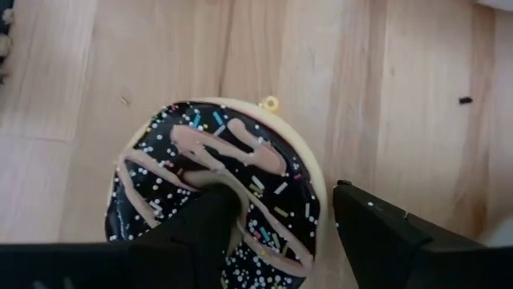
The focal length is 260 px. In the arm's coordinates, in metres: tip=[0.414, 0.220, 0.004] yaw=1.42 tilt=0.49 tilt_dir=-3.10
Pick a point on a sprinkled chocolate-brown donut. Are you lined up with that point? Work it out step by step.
Sprinkled chocolate-brown donut: at (250, 178)
Spot straight below the gripper: (282, 190)
Error right in the image ≈ -0.010 m
Error up in the image ≈ 0.006 m
Image right, in the arm's axes = (cos(yaw), sin(yaw)) = (cos(1.42), sin(1.42)) = (0.150, 0.989)
Image up, in the arm's axes = (-sin(yaw), cos(yaw)) = (-0.989, 0.150)
Move = error right × image right + error up × image up = -0.010 × (0.150, 0.989) + 0.006 × (-0.989, 0.150) = (-0.007, -0.009) m
Target = tip + move = (0.414, 0.220) + (-0.007, -0.009) = (0.407, 0.211) m
Length of the move = √((-0.007)² + (-0.009)²) = 0.011 m
Lined up (within 0.02 m)? 0.011 < 0.02, so yes
